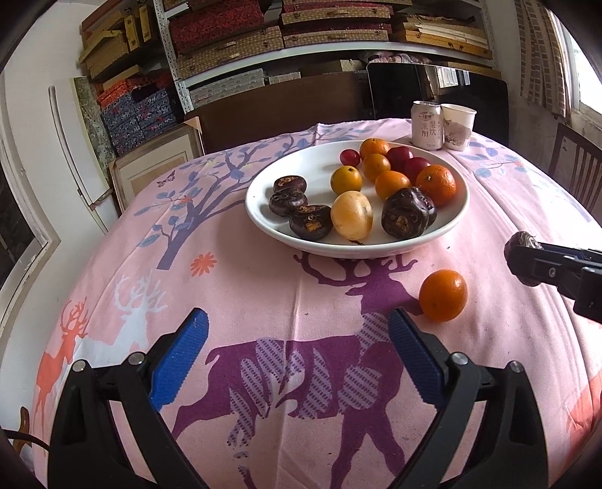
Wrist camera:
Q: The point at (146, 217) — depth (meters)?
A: Around 0.357 m.
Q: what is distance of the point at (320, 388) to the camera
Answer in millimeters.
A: Estimated at 124 mm.
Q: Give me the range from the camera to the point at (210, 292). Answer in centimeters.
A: I'd say 19.9 cm.
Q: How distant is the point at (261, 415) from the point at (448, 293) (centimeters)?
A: It comes to 14.0 cm.
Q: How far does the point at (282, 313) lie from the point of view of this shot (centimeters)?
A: I'd estimate 17.0 cm.
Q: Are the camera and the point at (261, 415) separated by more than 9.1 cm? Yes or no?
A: Yes
